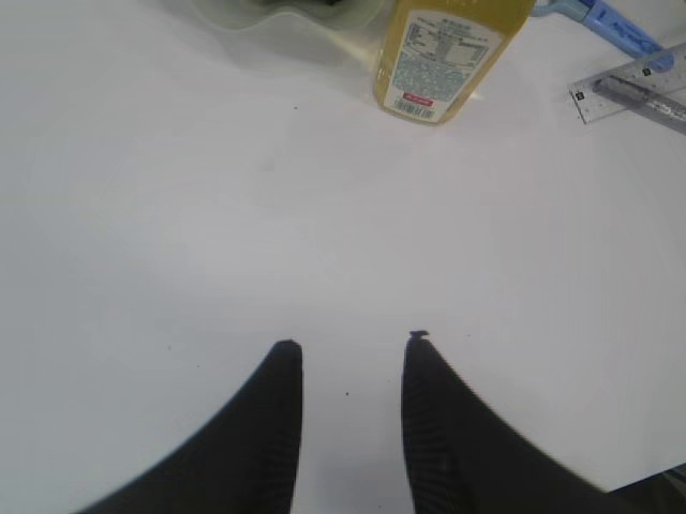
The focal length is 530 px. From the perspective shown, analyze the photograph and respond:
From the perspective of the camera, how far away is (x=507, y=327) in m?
0.339

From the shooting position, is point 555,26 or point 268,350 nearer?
point 268,350

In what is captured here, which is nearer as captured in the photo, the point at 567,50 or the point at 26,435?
the point at 26,435

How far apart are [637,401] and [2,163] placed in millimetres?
426

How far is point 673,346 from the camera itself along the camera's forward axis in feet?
1.134

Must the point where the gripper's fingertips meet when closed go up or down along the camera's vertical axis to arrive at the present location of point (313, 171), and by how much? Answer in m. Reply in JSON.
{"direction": "up", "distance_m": 0.076}

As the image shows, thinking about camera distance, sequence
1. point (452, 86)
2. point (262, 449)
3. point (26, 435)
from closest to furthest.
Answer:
point (262, 449), point (452, 86), point (26, 435)

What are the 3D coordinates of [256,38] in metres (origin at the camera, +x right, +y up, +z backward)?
(-0.057, 0.133, -0.347)

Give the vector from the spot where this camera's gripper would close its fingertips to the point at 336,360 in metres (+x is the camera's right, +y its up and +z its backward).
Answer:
(-0.007, -0.044, -0.209)

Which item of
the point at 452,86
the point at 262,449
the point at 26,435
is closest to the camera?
the point at 262,449

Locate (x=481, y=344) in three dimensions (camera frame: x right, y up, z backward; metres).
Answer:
(0.088, -0.067, -0.337)

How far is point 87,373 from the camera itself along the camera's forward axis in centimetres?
31.9

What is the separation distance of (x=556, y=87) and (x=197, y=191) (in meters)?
0.248

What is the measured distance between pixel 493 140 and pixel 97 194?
0.257 metres

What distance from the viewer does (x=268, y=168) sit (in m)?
0.339

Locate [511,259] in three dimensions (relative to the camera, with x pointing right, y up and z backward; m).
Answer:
(0.110, -0.013, -0.344)

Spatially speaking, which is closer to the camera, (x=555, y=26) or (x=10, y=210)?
(x=10, y=210)

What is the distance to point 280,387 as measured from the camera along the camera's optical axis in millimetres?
94

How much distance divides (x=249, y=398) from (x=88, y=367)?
0.887 feet

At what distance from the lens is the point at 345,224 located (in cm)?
33.9

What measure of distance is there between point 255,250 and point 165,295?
2.41 inches

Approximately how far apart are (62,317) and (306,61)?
221mm

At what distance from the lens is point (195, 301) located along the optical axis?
32.7cm

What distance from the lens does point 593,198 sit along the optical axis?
1.155 ft

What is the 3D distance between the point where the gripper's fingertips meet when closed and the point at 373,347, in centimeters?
21.5

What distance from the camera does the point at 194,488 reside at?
0.216 feet

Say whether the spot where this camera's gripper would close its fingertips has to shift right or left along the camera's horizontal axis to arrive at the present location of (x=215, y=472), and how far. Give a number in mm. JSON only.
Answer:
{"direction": "left", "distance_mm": 19}
